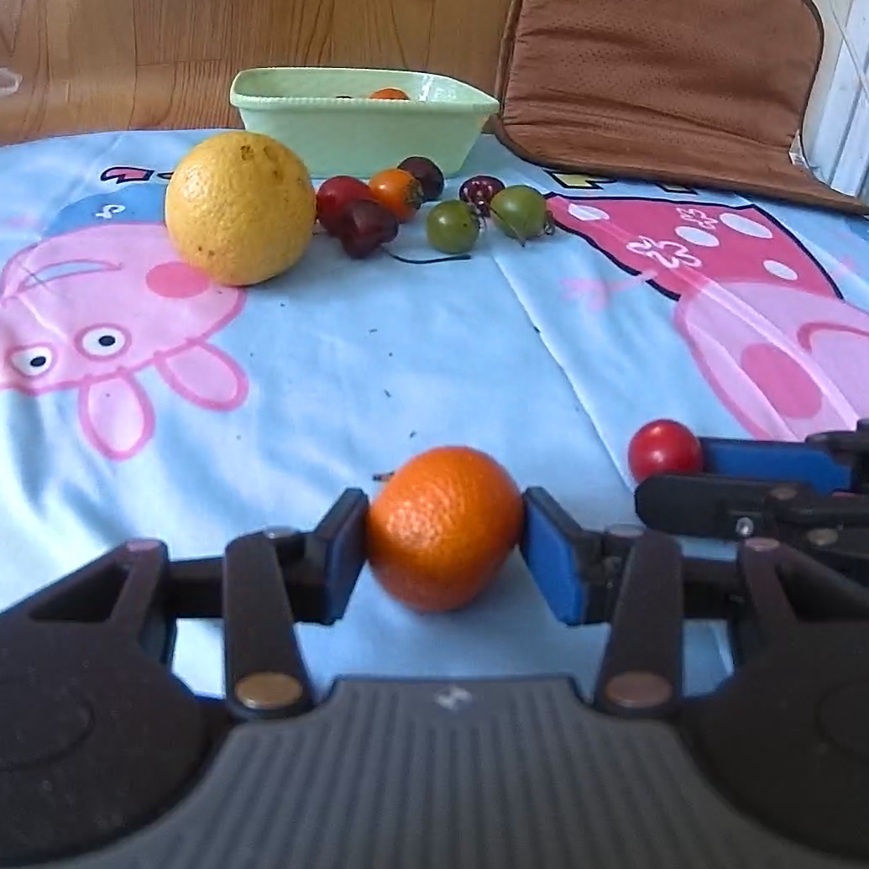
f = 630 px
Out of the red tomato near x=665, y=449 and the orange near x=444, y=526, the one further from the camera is the red tomato.
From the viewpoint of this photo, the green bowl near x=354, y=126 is 347 millimeters away.
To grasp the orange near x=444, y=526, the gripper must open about 39 millimeters.
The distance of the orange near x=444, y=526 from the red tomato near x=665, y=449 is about 82 millimeters.
